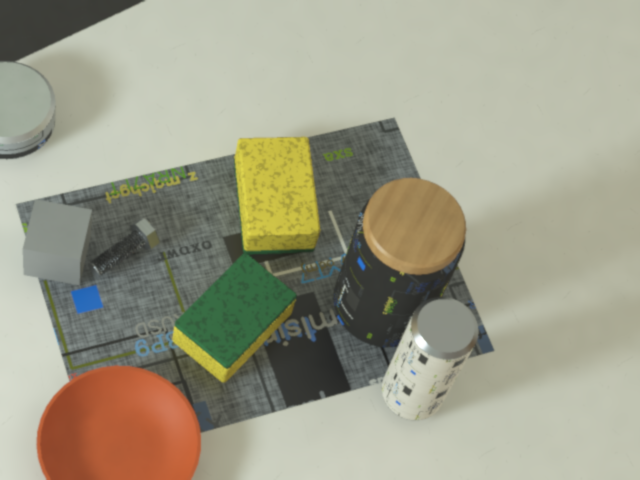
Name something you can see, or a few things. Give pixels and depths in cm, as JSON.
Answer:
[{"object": "block", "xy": [57, 242], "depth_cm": 130.3}, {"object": "jar", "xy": [398, 259], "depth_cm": 122.4}]

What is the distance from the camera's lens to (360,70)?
1486mm

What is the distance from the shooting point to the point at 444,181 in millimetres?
1442

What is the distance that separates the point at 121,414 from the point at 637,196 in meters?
0.52

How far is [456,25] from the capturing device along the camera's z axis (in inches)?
60.15

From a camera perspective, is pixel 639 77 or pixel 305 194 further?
pixel 639 77

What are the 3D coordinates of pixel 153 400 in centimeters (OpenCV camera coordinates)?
(-13.5, 13.0, 129.0)

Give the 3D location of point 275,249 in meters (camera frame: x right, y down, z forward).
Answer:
(-0.038, 0.008, 1.374)

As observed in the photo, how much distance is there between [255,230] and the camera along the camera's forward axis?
134.7cm

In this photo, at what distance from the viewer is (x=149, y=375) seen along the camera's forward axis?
1.28 meters

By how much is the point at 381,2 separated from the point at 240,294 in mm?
366

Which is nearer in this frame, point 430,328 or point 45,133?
point 430,328

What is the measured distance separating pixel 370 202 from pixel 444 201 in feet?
0.20

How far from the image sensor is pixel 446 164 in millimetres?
1451

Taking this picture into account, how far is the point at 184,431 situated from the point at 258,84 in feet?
1.16

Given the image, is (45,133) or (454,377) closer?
(454,377)

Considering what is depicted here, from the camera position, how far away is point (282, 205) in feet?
4.47

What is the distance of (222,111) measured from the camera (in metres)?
1.44
